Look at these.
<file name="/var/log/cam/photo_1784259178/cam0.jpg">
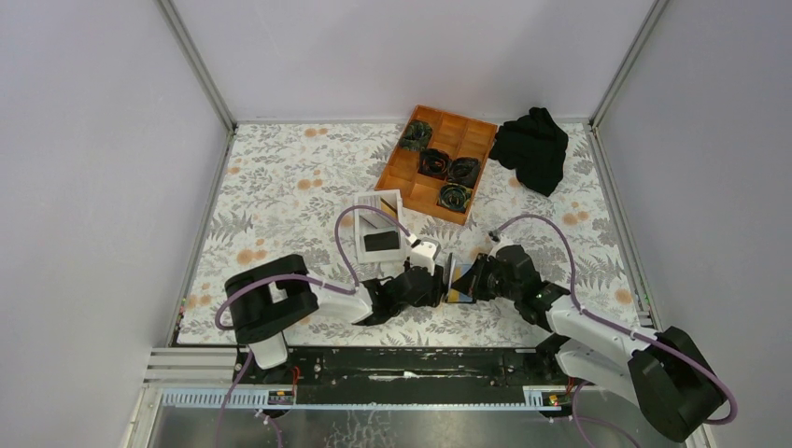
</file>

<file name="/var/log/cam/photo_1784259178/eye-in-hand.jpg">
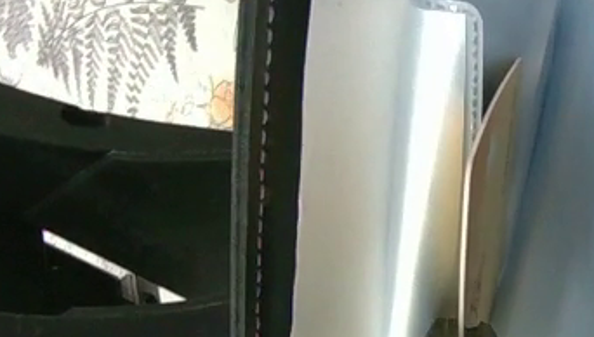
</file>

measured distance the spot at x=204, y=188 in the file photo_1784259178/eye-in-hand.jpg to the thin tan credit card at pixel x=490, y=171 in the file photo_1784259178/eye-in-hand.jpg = 0.079 meters
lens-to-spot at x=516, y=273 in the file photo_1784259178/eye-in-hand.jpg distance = 0.156 meters
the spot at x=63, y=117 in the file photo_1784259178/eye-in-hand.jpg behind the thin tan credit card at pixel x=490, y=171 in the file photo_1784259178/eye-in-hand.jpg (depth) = 0.050 meters
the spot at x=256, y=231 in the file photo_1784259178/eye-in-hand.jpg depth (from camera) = 0.122 meters
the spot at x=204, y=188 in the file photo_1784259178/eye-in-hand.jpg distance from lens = 0.188 meters
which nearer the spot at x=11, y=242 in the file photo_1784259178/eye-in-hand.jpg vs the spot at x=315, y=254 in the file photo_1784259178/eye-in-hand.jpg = the spot at x=315, y=254 in the file photo_1784259178/eye-in-hand.jpg
